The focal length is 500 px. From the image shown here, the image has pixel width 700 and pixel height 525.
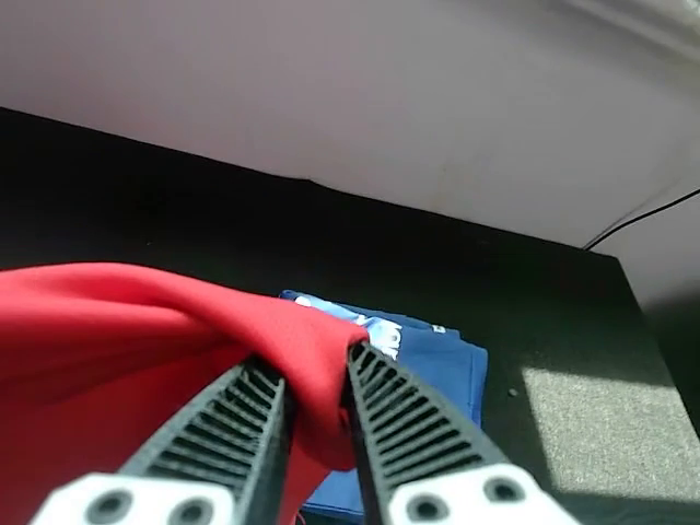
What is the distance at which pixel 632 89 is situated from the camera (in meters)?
0.427

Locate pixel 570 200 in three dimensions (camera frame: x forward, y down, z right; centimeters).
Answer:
(54.2, -6.0, 24.5)

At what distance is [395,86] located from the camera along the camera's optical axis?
1.438 feet

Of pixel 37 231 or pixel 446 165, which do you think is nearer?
pixel 37 231

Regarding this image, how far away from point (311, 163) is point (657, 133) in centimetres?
33.2

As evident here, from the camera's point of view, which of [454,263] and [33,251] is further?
[454,263]

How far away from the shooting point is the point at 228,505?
0.072 meters

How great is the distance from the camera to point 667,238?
585 millimetres

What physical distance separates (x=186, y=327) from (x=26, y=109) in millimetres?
454

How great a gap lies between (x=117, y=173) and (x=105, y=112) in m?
0.067

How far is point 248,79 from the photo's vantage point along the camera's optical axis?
441mm

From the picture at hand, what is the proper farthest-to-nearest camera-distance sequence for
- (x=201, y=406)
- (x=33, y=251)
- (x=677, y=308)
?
(x=677, y=308), (x=33, y=251), (x=201, y=406)

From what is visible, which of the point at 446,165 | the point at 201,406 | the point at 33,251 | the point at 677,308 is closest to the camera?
the point at 201,406

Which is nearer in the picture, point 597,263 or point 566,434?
point 566,434

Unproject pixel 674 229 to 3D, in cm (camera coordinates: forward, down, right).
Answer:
(57.1, -3.1, 37.7)

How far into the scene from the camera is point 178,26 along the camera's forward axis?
40.5 cm

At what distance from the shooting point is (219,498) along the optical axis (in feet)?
0.240

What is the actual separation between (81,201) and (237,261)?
0.456ft

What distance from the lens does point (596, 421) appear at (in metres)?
0.445

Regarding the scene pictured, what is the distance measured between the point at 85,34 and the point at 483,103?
344 mm

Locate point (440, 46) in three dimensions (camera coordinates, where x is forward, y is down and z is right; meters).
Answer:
(0.404, -0.170, 0.077)

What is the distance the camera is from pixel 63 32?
41.2 centimetres

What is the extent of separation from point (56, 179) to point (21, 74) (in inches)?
4.18
